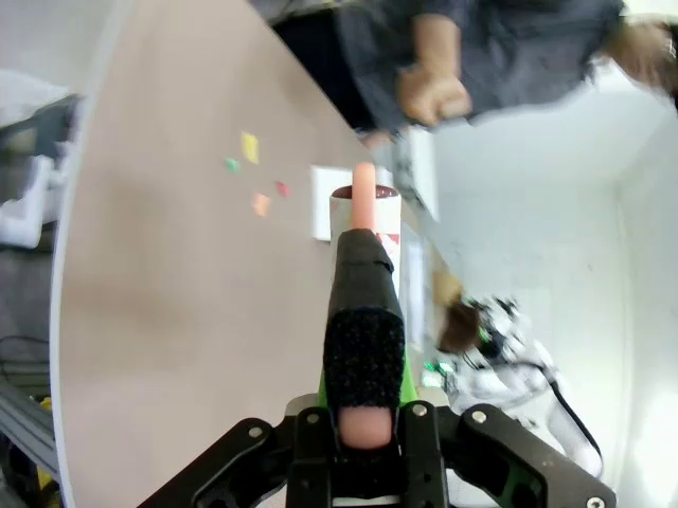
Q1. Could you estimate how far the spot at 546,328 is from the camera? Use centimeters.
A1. 364 cm

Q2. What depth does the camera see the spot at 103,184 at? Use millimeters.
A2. 211 mm

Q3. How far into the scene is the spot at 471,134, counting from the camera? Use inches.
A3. 126 in

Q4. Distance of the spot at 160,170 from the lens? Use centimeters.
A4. 26 cm

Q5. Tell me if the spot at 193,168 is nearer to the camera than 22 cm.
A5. No

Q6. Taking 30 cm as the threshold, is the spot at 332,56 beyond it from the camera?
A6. Yes

